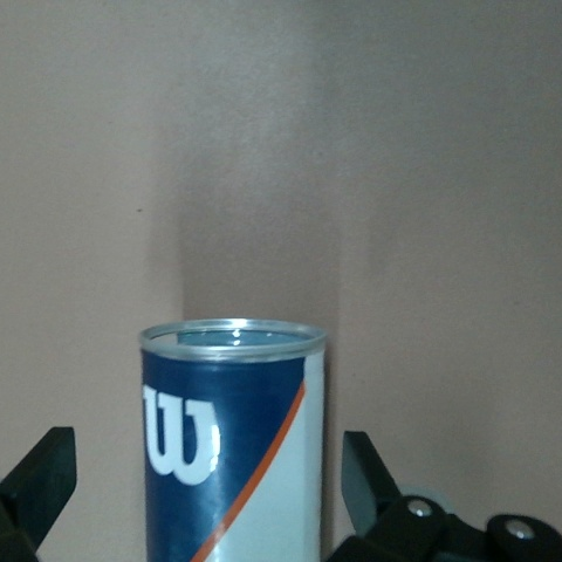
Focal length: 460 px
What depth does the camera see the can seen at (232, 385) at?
about 15.3 cm
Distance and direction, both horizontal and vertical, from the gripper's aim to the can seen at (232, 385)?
0.9 cm right, 2.9 cm up
